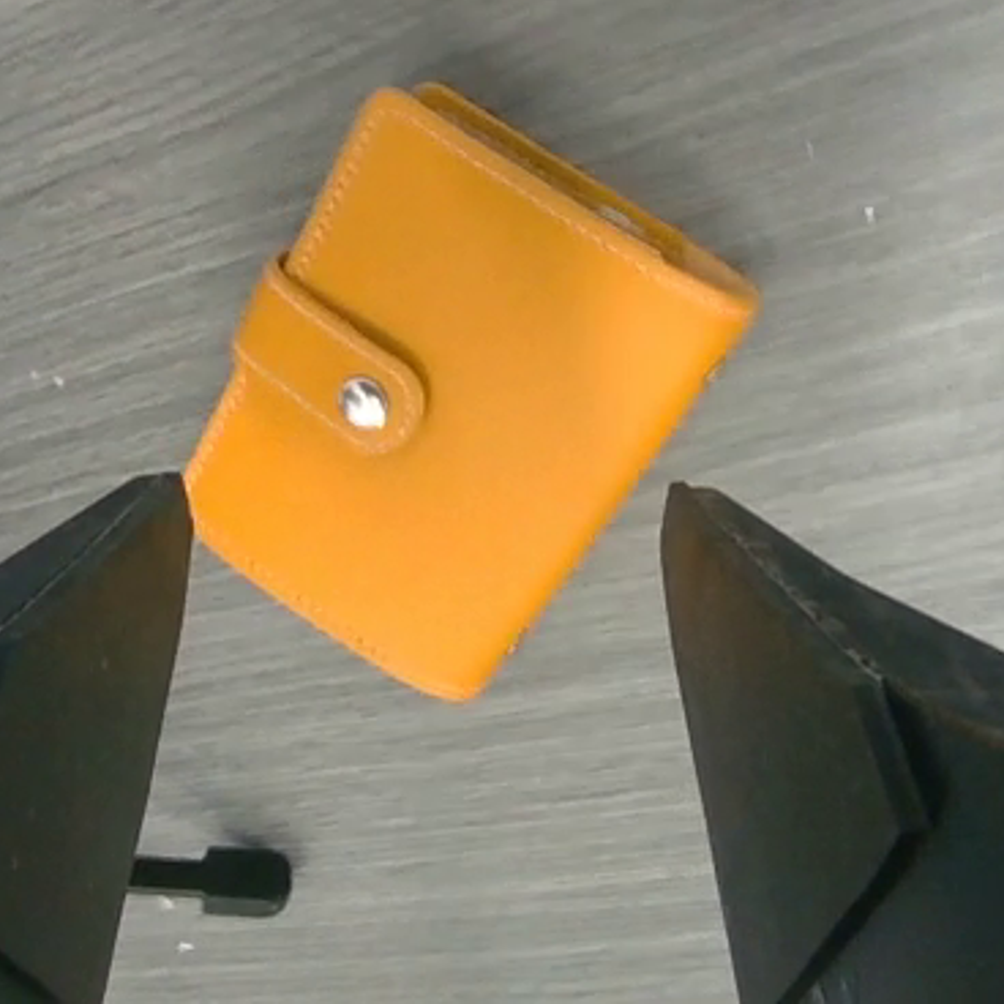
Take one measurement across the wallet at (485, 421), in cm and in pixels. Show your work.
True span ≈ 8.0 cm
Edge pixels: (258, 275), (616, 506)
Apparent span = √((616 − 258)² + (506 − 275)²) = 426 px
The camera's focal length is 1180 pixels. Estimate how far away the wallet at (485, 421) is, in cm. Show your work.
Depth = focal length × true span ÷ apparent span = 1180 × 8.0 ÷ 426 = 22.2 cm
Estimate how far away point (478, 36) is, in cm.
21.5
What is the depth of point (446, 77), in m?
0.220
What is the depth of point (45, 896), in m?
0.096
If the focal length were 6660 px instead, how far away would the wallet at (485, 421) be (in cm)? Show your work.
Depth = focal length × true span ÷ apparent span = 6660 × 8.0 ÷ 426 = 125.1 cm
